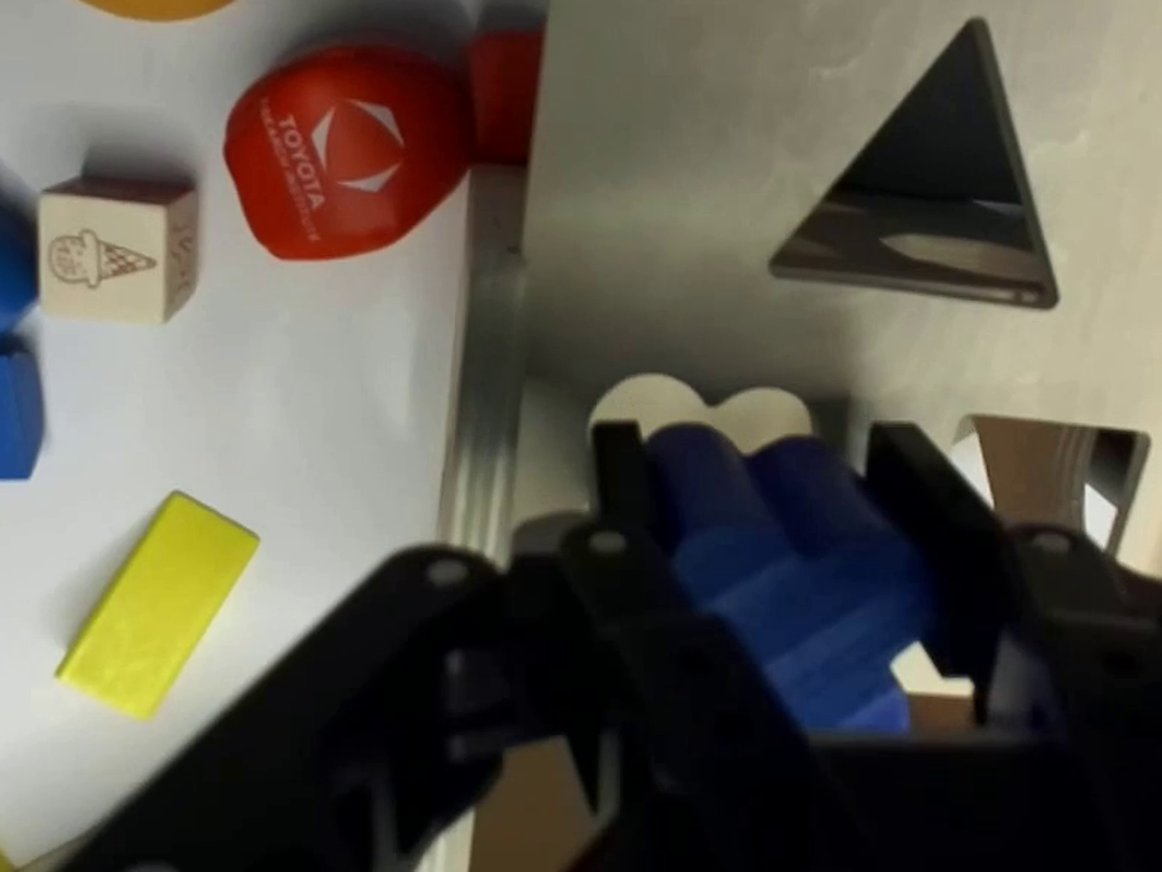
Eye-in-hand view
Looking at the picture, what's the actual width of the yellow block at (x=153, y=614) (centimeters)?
2.9 cm

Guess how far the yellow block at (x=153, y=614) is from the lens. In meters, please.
0.304 m

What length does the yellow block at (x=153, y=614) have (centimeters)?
5.9 cm

